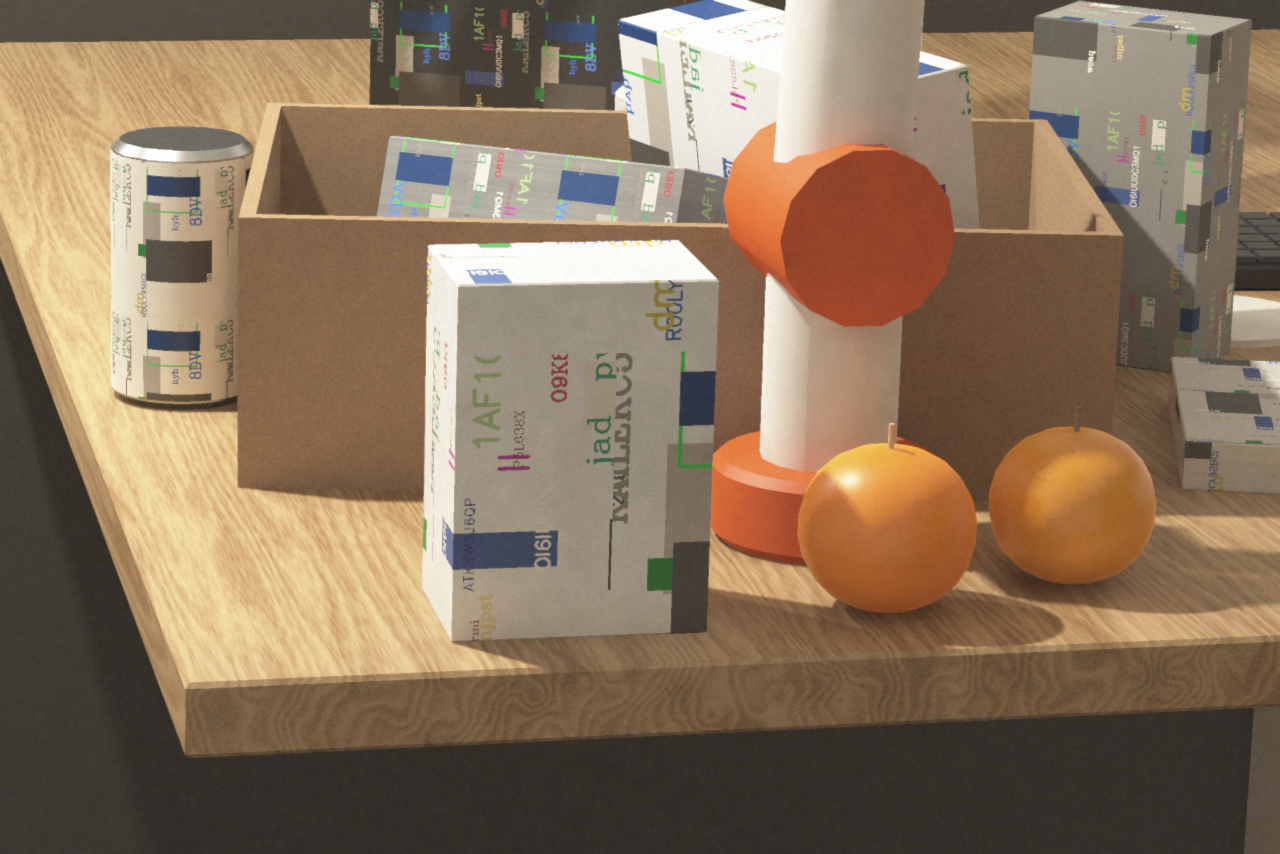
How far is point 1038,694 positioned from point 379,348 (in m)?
0.345

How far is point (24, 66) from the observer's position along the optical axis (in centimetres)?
282.1

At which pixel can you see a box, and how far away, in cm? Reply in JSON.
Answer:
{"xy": [568, 439], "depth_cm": 165.8}

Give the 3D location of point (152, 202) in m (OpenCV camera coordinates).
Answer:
(-0.222, -0.102, 1.966)

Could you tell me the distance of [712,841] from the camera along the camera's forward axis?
317.3 centimetres

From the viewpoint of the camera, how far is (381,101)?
243.5cm

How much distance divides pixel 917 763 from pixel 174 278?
1328 mm

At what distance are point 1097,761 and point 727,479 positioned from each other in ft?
4.856

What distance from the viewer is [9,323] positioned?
2954 mm

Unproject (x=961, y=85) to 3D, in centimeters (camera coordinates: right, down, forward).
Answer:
(14.0, -14.9, 188.0)

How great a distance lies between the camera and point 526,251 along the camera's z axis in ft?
5.546

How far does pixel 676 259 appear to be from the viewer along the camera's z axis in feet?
5.526

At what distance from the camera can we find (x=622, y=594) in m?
1.679

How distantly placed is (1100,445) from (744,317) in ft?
0.618

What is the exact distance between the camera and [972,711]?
1687 millimetres

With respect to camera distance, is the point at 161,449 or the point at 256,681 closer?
the point at 256,681

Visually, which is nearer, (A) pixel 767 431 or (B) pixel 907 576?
(B) pixel 907 576

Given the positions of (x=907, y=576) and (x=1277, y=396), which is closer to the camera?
(x=907, y=576)
